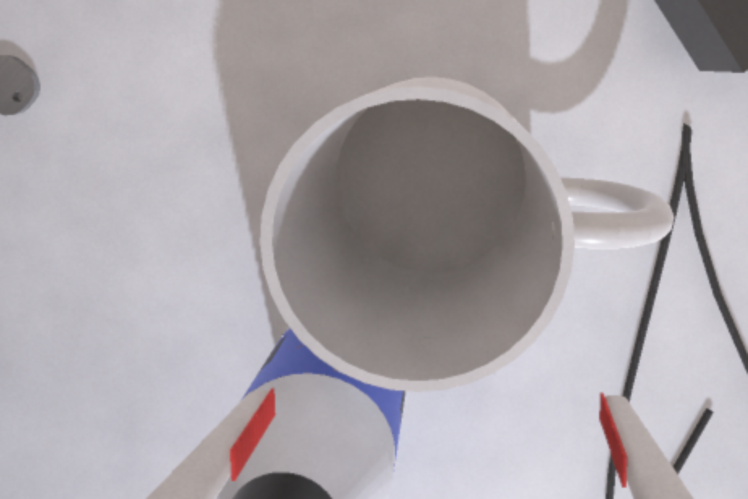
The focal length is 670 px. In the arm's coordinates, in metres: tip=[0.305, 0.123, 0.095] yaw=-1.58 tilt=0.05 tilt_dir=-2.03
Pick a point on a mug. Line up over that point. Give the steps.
Mug: pixel (431, 235)
Where the gripper would land: (444, 250)
Gap right in the picture ~ -0.005 m
Gap up in the picture ~ 0.006 m
Picture right, in the arm's axes = (cos(yaw), sin(yaw)) = (cos(-1.58), sin(-1.58)) = (-0.009, -1.000)
Picture up, in the arm's axes = (-sin(yaw), cos(yaw)) = (1.000, -0.009)
Move = gap right * picture right + gap up * picture up = -0.005 * (-0.009, -1.000) + 0.006 * (1.000, -0.009) = (0.006, 0.005) m
Goal = tip + move = (0.305, 0.123) + (0.006, 0.005) = (0.311, 0.128) m
Distance to move = sqrt(0.006**2 + 0.005**2) = 0.008 m
Already lined up (within 0.02 m)? 0.008 < 0.02, so yes
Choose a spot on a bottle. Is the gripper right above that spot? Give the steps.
Bottle: pixel (311, 460)
Where the gripper would land: (444, 250)
Gap right in the picture ~ -0.034 m
Gap up in the picture ~ -0.031 m
Picture right, in the arm's axes = (cos(yaw), sin(yaw)) = (cos(-1.58), sin(-1.58)) = (-0.009, -1.000)
Picture up, in the arm's axes = (-sin(yaw), cos(yaw)) = (1.000, -0.009)
Move = gap right * picture right + gap up * picture up = -0.034 * (-0.009, -1.000) + (-0.031) * (1.000, -0.009) = (-0.031, 0.034) m
Goal = tip + move = (0.305, 0.123) + (-0.031, 0.034) = (0.274, 0.157) m
Distance to move = sqrt((-0.031)**2 + 0.034**2) = 0.046 m
Lined up (within 0.02 m)? 0.046 >= 0.02, so no
